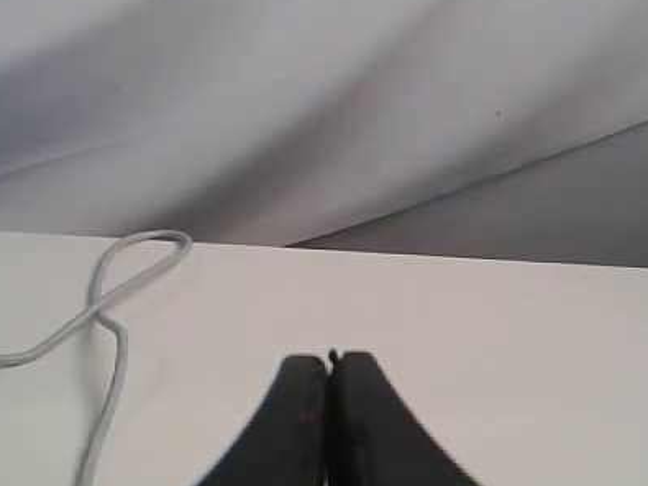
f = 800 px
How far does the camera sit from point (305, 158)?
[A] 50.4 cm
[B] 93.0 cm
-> B
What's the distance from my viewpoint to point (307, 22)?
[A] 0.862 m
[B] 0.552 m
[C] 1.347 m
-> A
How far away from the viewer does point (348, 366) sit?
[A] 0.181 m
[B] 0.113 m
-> B
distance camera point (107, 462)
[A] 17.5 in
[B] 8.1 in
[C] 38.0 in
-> A
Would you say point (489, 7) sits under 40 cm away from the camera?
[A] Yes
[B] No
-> B
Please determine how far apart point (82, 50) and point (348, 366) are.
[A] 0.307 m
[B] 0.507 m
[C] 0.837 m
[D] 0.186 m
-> C
